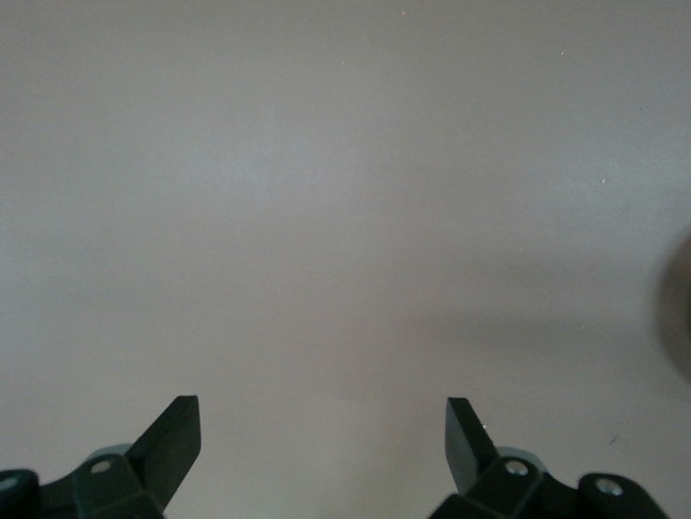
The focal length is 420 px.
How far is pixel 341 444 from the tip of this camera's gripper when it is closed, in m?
0.546

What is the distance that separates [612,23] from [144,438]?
0.694 meters

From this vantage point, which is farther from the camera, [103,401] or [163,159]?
[103,401]

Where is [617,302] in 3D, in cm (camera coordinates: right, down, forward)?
(38.1, 5.4, 59.0)

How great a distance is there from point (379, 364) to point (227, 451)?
295 millimetres

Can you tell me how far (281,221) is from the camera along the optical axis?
0.628 m

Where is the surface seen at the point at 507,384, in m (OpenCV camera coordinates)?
(0.237, 0.179, 0.621)

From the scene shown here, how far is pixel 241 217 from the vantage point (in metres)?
0.634

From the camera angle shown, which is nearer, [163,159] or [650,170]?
[650,170]

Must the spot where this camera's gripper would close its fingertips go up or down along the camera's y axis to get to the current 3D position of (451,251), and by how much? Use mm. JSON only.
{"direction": "up", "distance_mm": 81}

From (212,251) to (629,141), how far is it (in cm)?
61.6

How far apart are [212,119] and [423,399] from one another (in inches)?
20.80

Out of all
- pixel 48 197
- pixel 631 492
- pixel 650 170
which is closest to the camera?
pixel 631 492

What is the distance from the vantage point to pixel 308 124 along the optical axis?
0.606 meters

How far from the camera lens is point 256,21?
59.6 cm

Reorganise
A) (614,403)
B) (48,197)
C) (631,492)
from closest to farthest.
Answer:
(631,492) → (614,403) → (48,197)

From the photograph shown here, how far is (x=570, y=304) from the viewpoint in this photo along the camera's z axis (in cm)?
59.7

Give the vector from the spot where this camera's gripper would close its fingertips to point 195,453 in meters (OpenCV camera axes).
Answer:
(-0.045, 0.007, -0.013)

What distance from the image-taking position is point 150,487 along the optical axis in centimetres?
11.9

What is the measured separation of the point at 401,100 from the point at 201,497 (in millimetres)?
714

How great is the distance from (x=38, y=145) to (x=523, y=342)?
2.643ft

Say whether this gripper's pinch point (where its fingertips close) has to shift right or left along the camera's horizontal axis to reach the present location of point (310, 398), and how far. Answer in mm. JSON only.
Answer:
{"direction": "left", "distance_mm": 50}

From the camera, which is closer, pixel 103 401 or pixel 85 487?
pixel 85 487

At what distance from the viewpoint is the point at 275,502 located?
27.08 inches

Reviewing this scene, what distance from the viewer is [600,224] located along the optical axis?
1.899ft

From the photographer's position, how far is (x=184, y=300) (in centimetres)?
66.1

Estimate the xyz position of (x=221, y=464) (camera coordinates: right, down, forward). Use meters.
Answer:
(-0.211, 0.332, 0.690)
